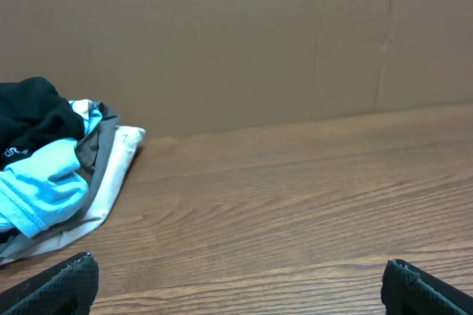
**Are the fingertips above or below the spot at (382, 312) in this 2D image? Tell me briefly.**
The fingertips appear above the spot at (382, 312) in the 2D image.

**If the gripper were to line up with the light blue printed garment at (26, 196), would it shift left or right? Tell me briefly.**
Left!

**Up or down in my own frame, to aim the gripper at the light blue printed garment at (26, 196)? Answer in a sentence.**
Move down.

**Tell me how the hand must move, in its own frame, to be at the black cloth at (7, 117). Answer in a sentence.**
The gripper should go 26.7 cm to the left, 2.9 cm down and 25.5 cm forward.

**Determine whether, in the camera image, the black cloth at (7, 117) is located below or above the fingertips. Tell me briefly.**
In the camera image, the black cloth at (7, 117) is above the fingertips.

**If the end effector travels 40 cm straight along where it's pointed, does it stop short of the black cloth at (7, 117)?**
Nope.

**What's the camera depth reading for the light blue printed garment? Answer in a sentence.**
I'd estimate 30.4 cm.

